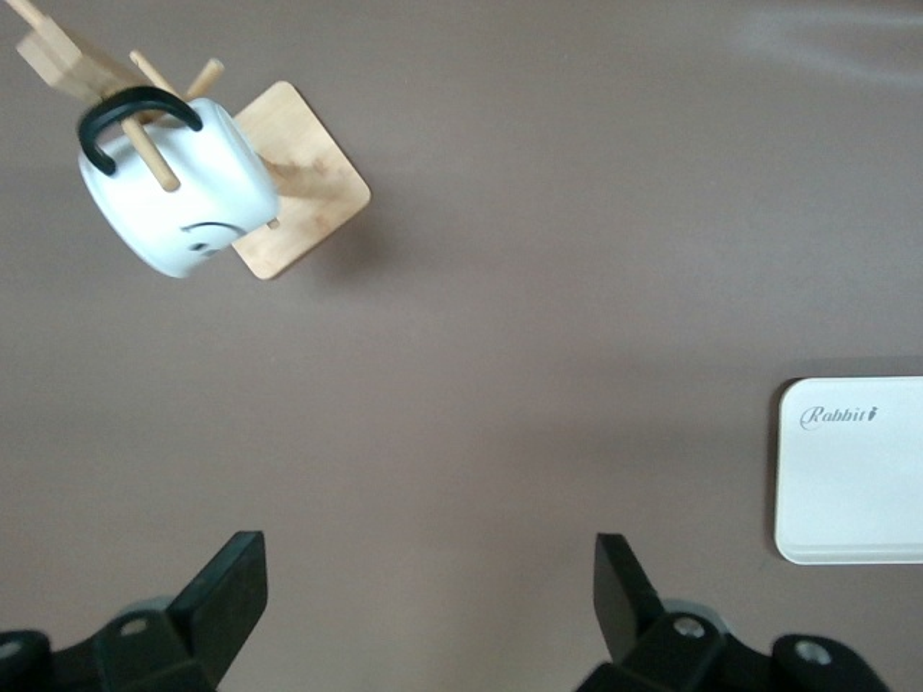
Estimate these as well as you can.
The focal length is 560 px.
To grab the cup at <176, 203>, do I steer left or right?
left
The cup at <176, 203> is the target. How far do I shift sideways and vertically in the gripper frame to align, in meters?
left: 0.161, up: 0.135
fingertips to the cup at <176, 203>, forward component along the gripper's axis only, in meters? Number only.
0.176
